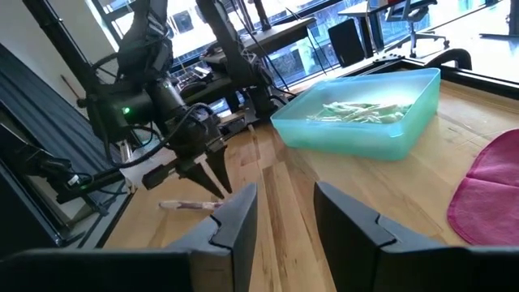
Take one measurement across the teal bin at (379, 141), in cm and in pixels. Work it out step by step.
Actual size ≈ 27.2 cm
Edges: (277, 128), (436, 111)
Size in pixels = √((436 − 277)² + (128 − 111)²) = 160 px
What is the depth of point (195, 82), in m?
1.119
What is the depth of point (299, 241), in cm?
32.1
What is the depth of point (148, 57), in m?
0.368
